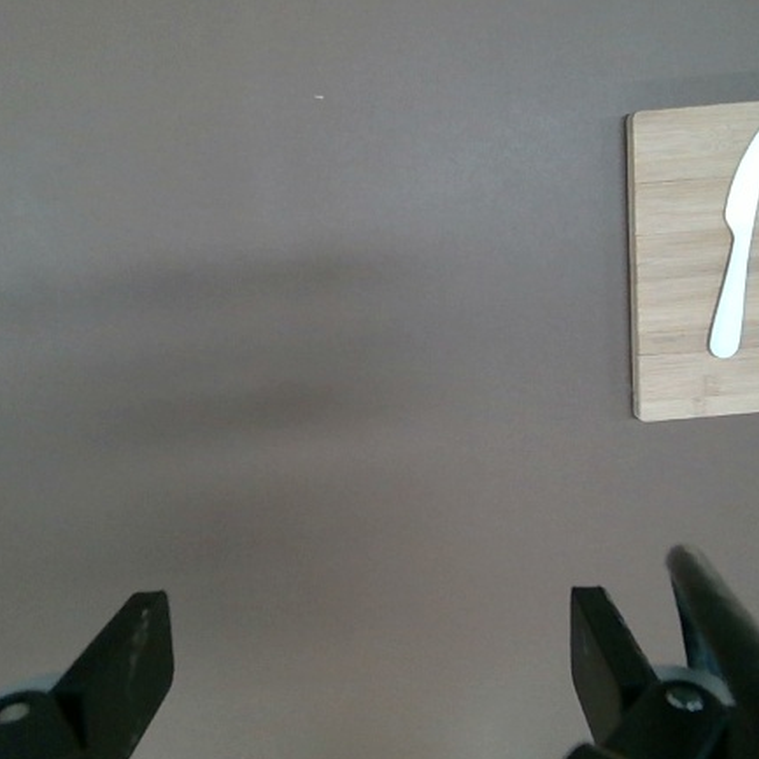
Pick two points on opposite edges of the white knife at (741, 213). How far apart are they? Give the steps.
Actual size: about 16.8 cm
Edges: (718, 356), (755, 133)
Size in the image = sqrt((755 - 718)^2 + (356 - 133)^2) = 226 px
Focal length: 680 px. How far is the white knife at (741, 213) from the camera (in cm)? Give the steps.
Distance = focal length * actual size / size in the image = 680 * 16.8 / 226 = 50.5 cm
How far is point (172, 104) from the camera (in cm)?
50.1
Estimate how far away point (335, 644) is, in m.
0.589
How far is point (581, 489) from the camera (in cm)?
56.3
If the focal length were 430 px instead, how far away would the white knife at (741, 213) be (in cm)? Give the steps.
Distance = focal length * actual size / size in the image = 430 * 16.8 / 226 = 32.0 cm
